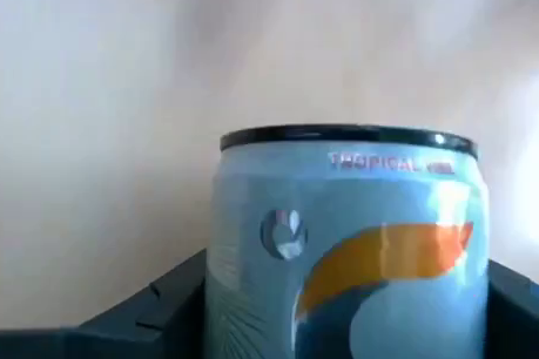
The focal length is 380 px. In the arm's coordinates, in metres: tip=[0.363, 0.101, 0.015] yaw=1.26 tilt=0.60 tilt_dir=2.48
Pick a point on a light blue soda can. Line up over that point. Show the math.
Light blue soda can: pixel (347, 268)
Where the gripper would land: (328, 251)
Offset right in the picture ≈ -0.012 m, after correcting for the viewing angle (in raw pixels, the point is right of the landing spot)
Offset up in the picture ≈ -0.004 m
Picture right, in the arm's axes = (cos(yaw), sin(yaw)) = (cos(1.26), sin(1.26)) = (0.306, 0.952)
Picture up, in the arm's axes = (-sin(yaw), cos(yaw)) = (-0.952, 0.306)
Move = offset right × picture right + offset up × picture up = -0.012 × (0.306, 0.952) + (-0.004) × (-0.952, 0.306) = (0.000, -0.013) m
New position = tip + move = (0.363, 0.101) + (0.000, -0.013) = (0.363, 0.088) m
Distance to move = √(0.000² + (-0.013)²) = 0.013 m
Lined up before moving (within 0.02 m)? 0.013 < 0.02, so yes
